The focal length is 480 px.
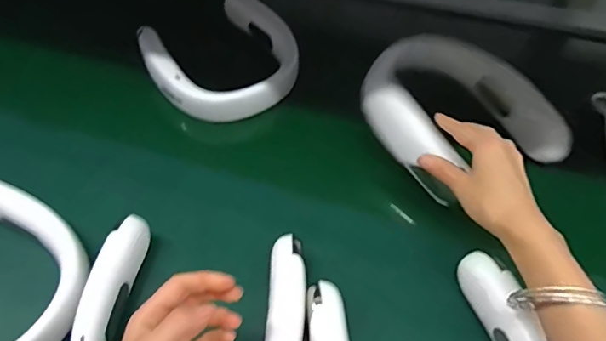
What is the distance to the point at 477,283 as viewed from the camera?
43.9 cm

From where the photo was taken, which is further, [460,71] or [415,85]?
[415,85]

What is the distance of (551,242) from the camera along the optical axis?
370 millimetres

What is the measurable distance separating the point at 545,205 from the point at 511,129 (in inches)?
6.75

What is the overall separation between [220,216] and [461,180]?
26.0cm

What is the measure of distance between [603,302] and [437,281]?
147mm

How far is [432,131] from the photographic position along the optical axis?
0.50 meters

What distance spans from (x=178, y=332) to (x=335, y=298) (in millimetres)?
155

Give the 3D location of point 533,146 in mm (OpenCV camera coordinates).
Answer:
(257, -26, 574)

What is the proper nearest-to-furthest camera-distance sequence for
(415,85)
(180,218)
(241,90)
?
(180,218) < (241,90) < (415,85)

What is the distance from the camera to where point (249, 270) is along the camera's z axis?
499 millimetres

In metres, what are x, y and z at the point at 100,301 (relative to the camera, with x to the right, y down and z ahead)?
(-0.178, 0.115, 0.397)

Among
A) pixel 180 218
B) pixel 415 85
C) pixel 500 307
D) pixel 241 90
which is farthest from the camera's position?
pixel 415 85

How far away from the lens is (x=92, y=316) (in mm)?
388

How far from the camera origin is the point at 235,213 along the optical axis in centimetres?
54.3

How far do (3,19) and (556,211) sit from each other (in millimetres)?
1426

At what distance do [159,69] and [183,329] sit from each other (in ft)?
1.29

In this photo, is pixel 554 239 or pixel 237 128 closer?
pixel 554 239

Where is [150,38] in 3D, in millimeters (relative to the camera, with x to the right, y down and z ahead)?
(-207, -178, 635)

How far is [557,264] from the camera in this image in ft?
1.19

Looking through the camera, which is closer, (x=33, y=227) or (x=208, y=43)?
(x=33, y=227)

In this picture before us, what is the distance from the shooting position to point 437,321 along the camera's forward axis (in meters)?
0.45

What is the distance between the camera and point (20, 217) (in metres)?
0.44
